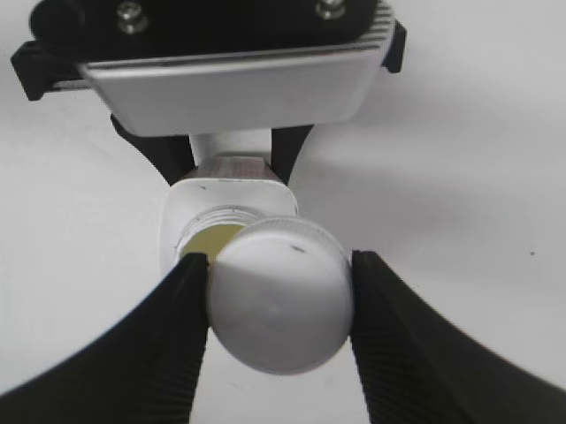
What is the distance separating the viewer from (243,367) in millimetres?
284

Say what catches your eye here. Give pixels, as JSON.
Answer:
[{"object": "bottle", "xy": [225, 213]}]

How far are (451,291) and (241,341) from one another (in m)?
0.216

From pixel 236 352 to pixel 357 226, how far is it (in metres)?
0.174

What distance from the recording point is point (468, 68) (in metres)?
0.266

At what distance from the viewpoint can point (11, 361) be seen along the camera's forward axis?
269mm

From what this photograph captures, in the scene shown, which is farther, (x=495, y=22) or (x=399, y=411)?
(x=495, y=22)

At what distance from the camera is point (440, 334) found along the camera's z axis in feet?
0.259

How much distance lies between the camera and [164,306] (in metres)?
0.089

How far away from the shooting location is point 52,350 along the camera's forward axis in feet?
0.887

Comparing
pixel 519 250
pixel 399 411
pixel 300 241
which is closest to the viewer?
pixel 399 411

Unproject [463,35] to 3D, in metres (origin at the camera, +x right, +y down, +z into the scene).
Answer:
(0.108, -0.096, 0.263)

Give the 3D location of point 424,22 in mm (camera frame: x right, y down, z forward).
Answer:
(83, -103, 260)

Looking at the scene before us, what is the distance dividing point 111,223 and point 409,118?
19.2cm

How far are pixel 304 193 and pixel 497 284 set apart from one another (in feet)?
0.473

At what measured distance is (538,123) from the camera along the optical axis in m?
0.275

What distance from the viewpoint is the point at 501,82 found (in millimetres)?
269

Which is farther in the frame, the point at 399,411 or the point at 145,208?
the point at 145,208
